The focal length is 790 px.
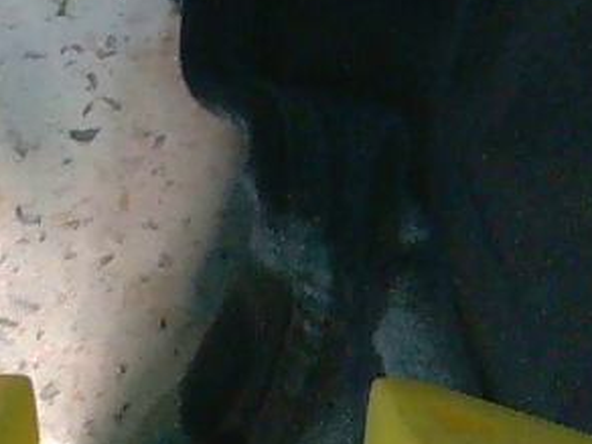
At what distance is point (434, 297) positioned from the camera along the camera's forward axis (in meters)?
0.145

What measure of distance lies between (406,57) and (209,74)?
0.108 feet

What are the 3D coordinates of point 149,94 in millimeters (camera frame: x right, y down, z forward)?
(-23, -20, 119)

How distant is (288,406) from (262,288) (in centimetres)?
2.0

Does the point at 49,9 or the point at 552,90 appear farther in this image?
the point at 552,90

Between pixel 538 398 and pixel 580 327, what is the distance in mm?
16

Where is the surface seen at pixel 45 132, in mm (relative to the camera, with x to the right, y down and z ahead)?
(-38, -13, 116)

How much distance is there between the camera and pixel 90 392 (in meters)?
0.136

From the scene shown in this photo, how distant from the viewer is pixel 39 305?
12.7 cm

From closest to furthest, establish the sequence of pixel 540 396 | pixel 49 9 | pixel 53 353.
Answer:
pixel 49 9 < pixel 53 353 < pixel 540 396

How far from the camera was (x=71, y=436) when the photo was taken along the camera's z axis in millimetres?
139

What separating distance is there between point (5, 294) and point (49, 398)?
0.021 meters

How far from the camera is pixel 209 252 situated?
0.437ft

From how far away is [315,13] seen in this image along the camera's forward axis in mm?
121

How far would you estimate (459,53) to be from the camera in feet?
0.432

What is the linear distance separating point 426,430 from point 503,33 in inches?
2.99

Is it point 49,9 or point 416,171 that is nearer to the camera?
point 49,9

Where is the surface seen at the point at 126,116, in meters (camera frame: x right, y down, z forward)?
(-0.026, -0.016, 0.120)

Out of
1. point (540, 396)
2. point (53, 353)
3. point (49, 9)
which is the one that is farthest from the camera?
point (540, 396)

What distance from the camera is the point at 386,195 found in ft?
0.428

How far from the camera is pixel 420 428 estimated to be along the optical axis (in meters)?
0.081
